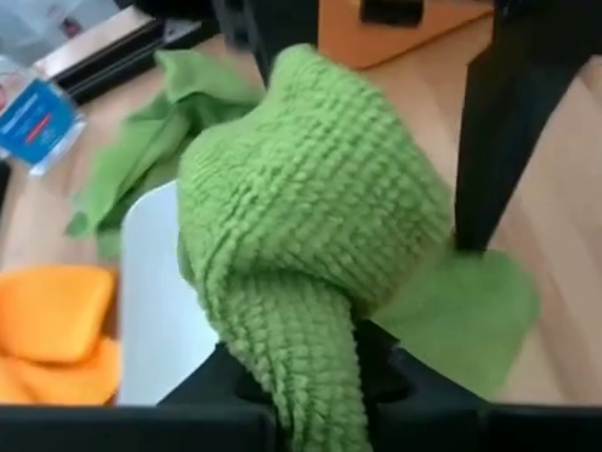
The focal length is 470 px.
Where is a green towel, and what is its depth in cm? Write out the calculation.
Pixel: (315, 195)
Opposite edges: (228, 347), (440, 179)
Apparent size = √((440 - 228)² + (347 - 179)²) = 270 px
Actual size ≈ 4.7 cm
Distance = focal length × actual size / apparent size = 470 × 4.7 / 270 = 8.2 cm
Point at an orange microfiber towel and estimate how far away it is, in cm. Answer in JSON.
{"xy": [36, 352], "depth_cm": 41.4}
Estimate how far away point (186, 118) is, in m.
0.46
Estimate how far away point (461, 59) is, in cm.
39.3
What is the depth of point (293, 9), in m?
0.12
